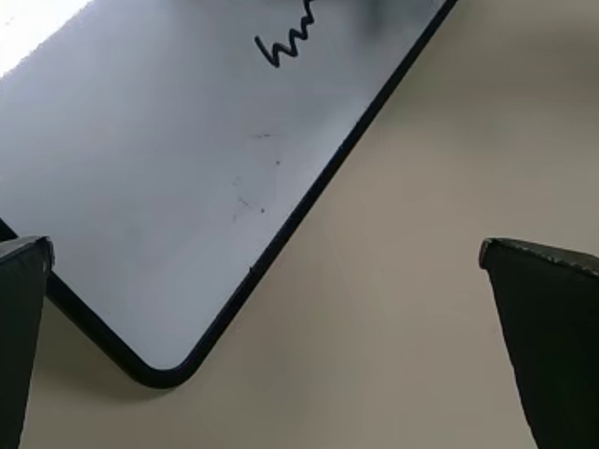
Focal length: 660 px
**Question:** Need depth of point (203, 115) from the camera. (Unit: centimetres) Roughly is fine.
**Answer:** 16 centimetres

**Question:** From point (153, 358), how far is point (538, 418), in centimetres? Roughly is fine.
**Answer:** 8 centimetres

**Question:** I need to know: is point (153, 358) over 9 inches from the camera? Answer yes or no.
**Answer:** no

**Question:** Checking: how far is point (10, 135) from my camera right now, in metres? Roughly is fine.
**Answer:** 0.12 metres

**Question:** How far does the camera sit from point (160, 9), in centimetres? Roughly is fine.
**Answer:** 15 centimetres

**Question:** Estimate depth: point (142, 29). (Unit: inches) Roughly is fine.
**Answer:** 6 inches

